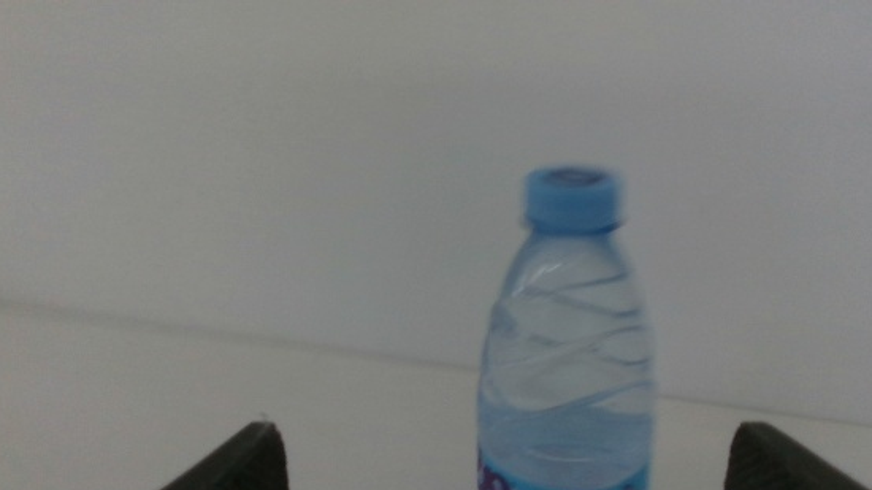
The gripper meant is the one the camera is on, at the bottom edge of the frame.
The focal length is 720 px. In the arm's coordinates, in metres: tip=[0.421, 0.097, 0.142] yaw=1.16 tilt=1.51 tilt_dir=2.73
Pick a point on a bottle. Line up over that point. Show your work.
Bottle: pixel (568, 381)
Going straight down, the gripper lands: below the picture
Error right in the picture ≈ 0.025 m
Error up in the picture ≈ 0.097 m
Picture right, in the arm's axes = (cos(yaw), sin(yaw)) = (cos(1.16), sin(1.16)) = (0.399, 0.917)
Picture up, in the arm's axes = (-sin(yaw), cos(yaw)) = (-0.917, 0.399)
Move = error right * picture right + error up * picture up = 0.025 * (0.399, 0.917) + 0.097 * (-0.917, 0.399) = (-0.079, 0.062) m
Goal = tip + move = (0.421, 0.097) + (-0.079, 0.062) = (0.342, 0.159) m
Length of the move = sqrt((-0.079)^2 + 0.062^2) = 0.100 m
Lined up already (within 0.02 m)? 0.100 >= 0.02, so no
